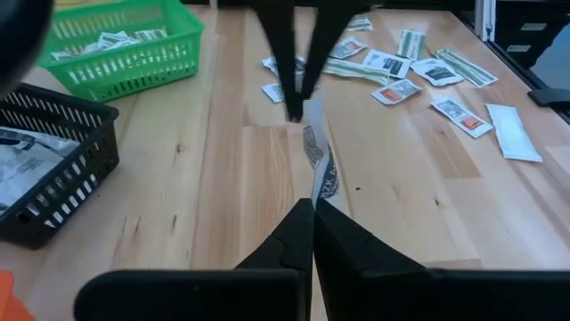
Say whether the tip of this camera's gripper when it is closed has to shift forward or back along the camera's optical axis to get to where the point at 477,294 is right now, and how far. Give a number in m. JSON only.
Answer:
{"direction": "back", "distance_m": 0.074}

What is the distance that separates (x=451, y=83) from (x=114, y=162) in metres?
0.39

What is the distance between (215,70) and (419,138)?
0.25 metres

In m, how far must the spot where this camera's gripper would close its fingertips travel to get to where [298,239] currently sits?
0.04

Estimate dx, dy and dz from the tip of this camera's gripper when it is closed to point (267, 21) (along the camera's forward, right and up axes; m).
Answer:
(0.026, -0.019, 0.085)

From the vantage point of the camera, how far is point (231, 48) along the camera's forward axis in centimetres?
39.0

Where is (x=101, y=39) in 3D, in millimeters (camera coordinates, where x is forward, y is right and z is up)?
(329, -214, 142)

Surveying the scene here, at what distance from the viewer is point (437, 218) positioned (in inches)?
9.21

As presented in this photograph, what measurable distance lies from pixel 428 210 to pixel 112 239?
247 mm

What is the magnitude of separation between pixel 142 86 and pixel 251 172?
0.552 ft

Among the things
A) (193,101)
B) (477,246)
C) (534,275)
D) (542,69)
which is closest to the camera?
(534,275)

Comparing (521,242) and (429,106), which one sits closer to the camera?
(521,242)

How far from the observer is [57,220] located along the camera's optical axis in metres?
0.20

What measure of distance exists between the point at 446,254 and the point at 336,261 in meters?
0.18

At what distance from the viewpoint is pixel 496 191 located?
255 millimetres

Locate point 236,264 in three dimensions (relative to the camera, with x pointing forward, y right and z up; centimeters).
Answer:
(20.2, -3.5, -7.1)

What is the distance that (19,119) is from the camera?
259 millimetres

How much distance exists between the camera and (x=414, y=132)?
0.984 feet

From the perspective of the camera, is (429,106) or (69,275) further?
(429,106)

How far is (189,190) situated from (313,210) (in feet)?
0.56

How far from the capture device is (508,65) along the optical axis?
1.318 ft

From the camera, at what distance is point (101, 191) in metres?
0.23

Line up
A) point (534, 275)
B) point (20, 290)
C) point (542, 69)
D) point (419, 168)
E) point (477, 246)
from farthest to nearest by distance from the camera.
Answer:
point (542, 69), point (419, 168), point (477, 246), point (20, 290), point (534, 275)

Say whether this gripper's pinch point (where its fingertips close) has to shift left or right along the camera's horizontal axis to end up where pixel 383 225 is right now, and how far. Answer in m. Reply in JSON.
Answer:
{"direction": "right", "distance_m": 0.066}

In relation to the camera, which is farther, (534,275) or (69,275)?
(69,275)

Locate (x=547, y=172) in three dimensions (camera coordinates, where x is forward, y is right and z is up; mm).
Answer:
(273, 249, -9)

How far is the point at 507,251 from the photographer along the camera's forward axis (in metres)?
0.22
